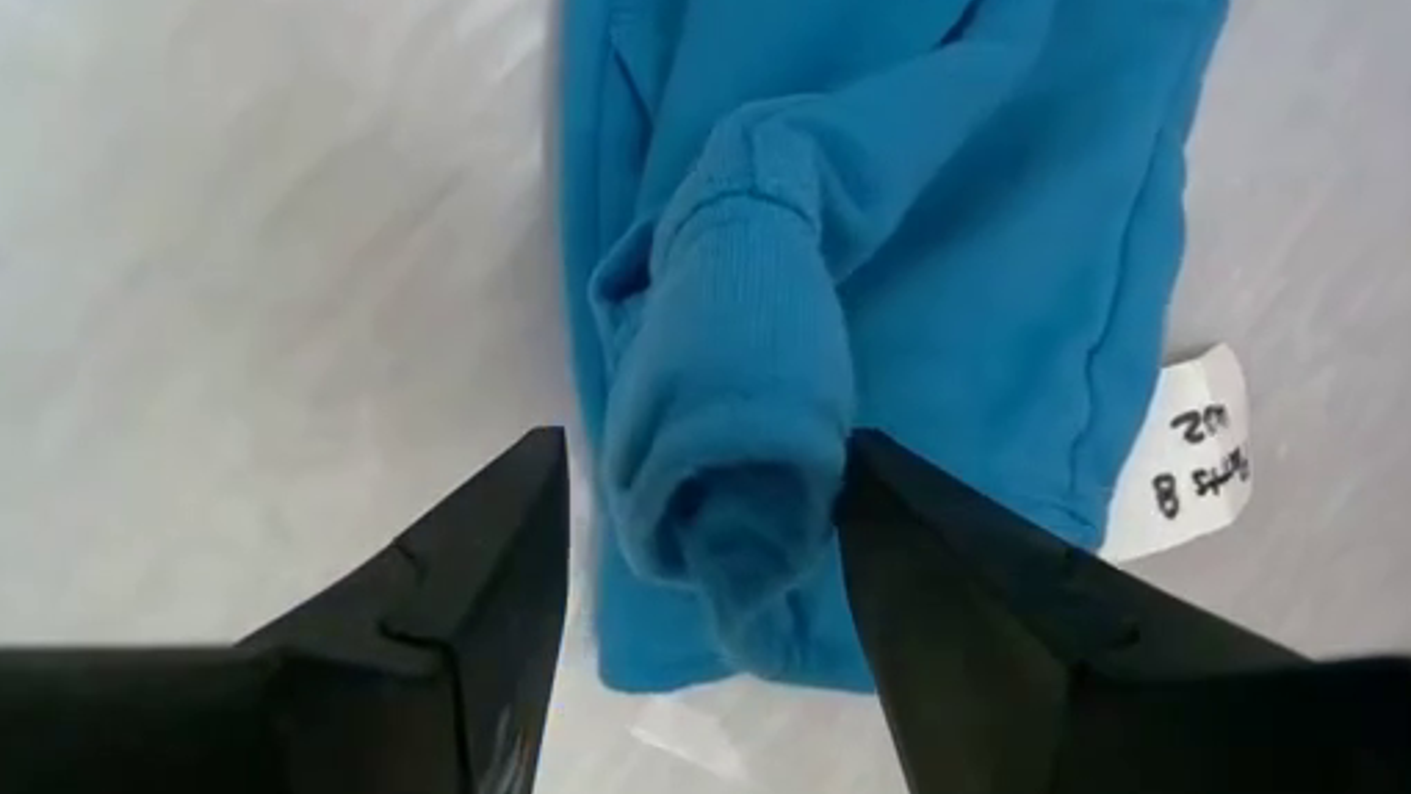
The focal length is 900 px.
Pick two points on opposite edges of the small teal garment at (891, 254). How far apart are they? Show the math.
Actual span: about 12.2 cm
Edges: (565, 254), (1177, 254)
Span in the image = 1177 - 565 = 612 px
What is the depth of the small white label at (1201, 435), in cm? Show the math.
Actual span: about 4.4 cm
Edges: (1164, 548), (1230, 349)
Span in the image = sqrt((1230 - 1164)^2 + (548 - 349)^2) = 210 px
Distance = focal length * actual span / span in the image = 900 * 4.4 / 210 = 18.9 cm
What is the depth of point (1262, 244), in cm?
18.5
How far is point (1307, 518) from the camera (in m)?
0.193
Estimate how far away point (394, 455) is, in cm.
16.4
